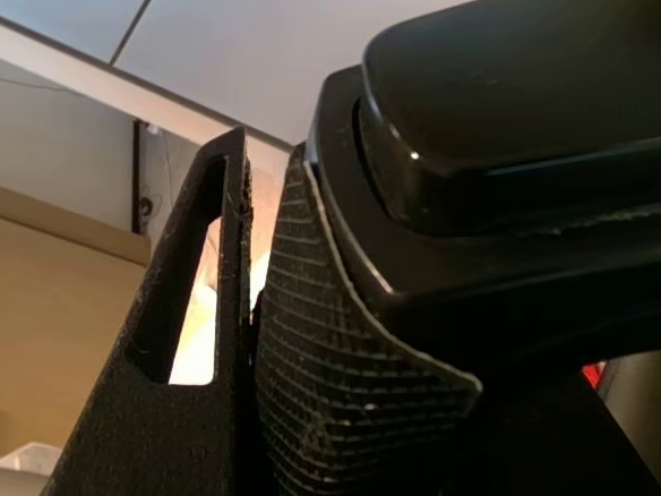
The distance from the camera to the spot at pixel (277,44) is 5.9 feet.
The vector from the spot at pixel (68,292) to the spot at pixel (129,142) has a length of 4.4 feet.
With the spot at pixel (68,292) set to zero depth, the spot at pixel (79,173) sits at 2.2 feet.
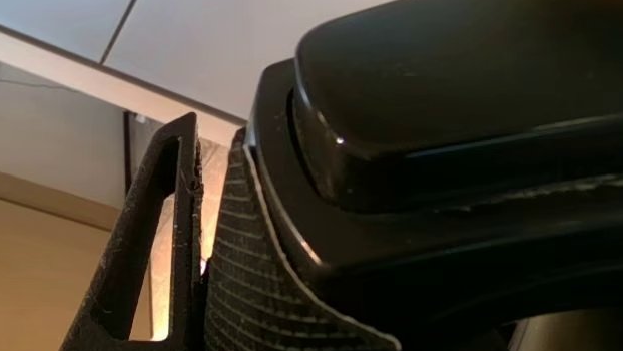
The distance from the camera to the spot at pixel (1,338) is 7.8 feet.
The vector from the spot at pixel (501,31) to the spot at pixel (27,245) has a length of 9.8 feet.
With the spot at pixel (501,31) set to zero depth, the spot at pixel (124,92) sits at 5.8 feet.
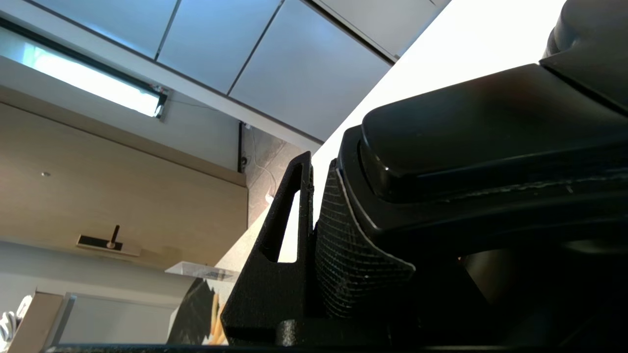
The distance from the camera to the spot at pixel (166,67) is 5.0 feet.
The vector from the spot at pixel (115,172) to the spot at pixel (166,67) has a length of 4.4 feet.
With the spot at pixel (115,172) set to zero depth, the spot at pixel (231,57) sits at -3.0 feet.
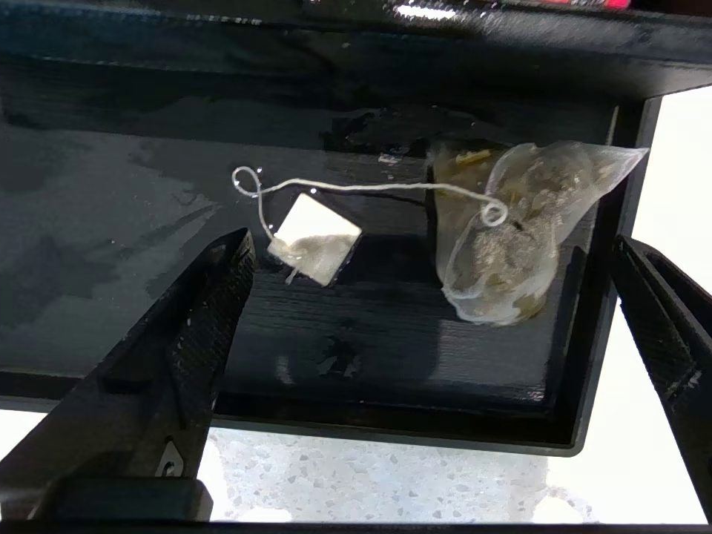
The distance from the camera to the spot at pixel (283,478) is 0.6 feet.
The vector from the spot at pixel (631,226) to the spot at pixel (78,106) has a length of 0.5 feet.
